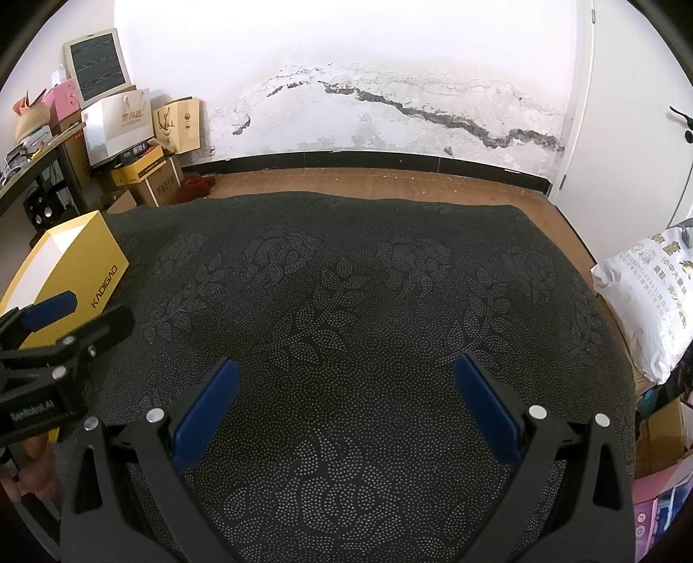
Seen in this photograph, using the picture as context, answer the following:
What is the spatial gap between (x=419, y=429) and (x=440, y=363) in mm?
63

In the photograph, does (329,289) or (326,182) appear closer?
(329,289)

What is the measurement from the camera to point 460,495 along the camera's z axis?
0.140m

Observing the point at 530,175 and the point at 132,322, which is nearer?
the point at 132,322

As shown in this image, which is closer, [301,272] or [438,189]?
[301,272]

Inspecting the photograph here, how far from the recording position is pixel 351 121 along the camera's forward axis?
1268mm

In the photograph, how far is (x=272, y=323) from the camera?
0.249 meters

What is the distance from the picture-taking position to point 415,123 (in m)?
1.236

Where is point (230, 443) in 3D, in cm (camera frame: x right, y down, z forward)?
(-9.5, 12.8, 17.0)

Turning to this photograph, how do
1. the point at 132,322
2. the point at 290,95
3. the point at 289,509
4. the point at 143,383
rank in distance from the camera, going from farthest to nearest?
1. the point at 290,95
2. the point at 132,322
3. the point at 143,383
4. the point at 289,509

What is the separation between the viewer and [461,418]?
183mm

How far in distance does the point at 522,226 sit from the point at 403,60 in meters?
1.216

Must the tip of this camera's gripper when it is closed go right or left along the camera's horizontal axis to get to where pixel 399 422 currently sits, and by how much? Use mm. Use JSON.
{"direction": "right", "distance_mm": 39}

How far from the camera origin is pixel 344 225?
1.145 ft

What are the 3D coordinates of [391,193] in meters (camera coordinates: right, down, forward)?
(0.215, -0.455, 1.271)

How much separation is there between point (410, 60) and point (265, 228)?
4.281 feet

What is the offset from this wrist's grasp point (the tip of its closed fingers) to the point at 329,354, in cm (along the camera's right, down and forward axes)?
(-1.8, 2.5, 9.8)

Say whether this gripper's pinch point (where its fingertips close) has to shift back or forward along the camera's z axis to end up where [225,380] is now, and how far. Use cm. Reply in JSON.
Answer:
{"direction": "back", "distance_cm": 3.0}

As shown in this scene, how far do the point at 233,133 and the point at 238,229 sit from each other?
1403 millimetres

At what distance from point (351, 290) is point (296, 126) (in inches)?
55.34

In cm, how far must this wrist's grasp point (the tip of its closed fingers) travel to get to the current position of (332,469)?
10.6

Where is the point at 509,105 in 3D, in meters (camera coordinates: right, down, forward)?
(0.903, -1.006, 1.032)

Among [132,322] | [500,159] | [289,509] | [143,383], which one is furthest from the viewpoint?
[500,159]

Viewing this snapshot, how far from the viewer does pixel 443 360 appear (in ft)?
0.724

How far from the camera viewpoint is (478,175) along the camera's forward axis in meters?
1.394

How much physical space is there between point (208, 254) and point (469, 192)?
138.0 cm

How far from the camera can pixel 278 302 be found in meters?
0.267
